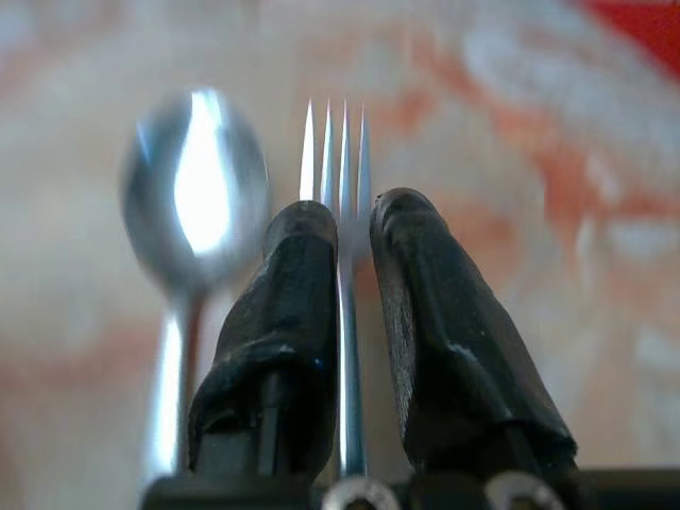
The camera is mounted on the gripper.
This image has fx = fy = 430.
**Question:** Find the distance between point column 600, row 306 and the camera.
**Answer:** 137 mm

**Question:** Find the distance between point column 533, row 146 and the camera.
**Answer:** 190 mm

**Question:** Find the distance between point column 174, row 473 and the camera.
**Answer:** 88 mm

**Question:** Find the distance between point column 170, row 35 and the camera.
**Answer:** 199 mm

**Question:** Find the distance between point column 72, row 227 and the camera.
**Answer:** 119 mm

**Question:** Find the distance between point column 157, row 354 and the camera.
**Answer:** 102 mm

